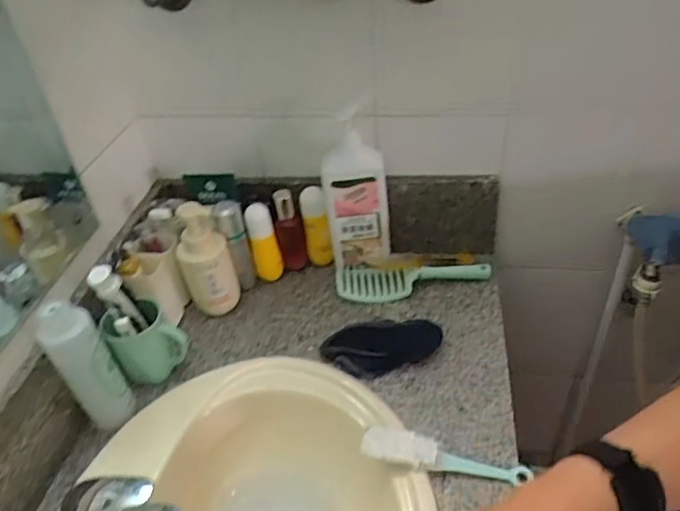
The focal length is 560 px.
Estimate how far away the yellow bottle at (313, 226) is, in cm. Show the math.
Opposite edges: (308, 186), (323, 266)
Actual size parallel to the image plane ~ 14.0 cm
Size in the image = sqrt((323 - 308)**2 + (266 - 186)**2) = 81 px
Distance from the camera = focal length * actual size / size in the image = 560 * 14.0 / 81 = 96.8 cm
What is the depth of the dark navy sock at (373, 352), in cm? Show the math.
Opposite edges: (320, 357), (443, 337)
Actual size parallel to the image plane ~ 18.3 cm
Size in the image = sqrt((443 - 320)**2 + (357 - 337)**2) = 125 px
Distance from the camera = focal length * actual size / size in the image = 560 * 18.3 / 125 = 82.0 cm
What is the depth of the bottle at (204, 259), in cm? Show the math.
Opposite edges: (185, 202), (223, 315)
Actual size parallel to the image plane ~ 18.8 cm
Size in the image = sqrt((223 - 185)**2 + (315 - 202)**2) = 119 px
Distance from the camera = focal length * actual size / size in the image = 560 * 18.8 / 119 = 88.5 cm
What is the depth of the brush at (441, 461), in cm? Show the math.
Opposite edges: (362, 439), (533, 476)
Actual size parallel to the image plane ~ 21.4 cm
Size in the image = sqrt((533 - 362)**2 + (476 - 439)**2) = 175 px
Distance from the camera = focal length * actual size / size in the image = 560 * 21.4 / 175 = 68.5 cm
